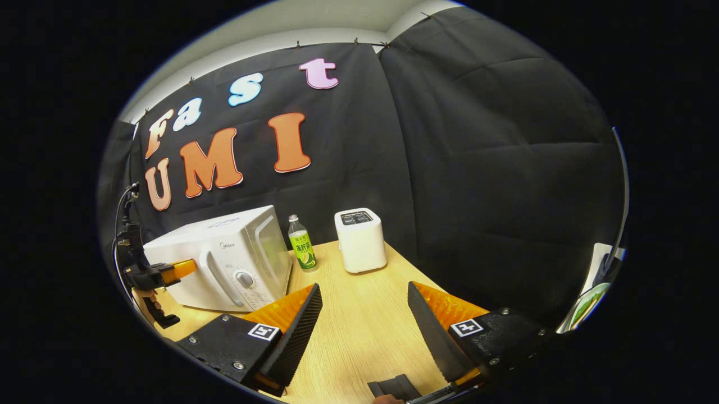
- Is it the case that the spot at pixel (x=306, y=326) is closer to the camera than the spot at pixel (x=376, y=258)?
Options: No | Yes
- Yes
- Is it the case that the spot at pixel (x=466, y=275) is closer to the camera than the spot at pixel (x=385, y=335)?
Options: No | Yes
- No
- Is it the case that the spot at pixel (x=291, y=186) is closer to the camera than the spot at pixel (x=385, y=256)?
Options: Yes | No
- No
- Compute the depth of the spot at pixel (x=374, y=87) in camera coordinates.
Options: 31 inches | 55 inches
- 31 inches
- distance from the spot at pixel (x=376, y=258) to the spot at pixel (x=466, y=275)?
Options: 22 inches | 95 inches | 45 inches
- 22 inches
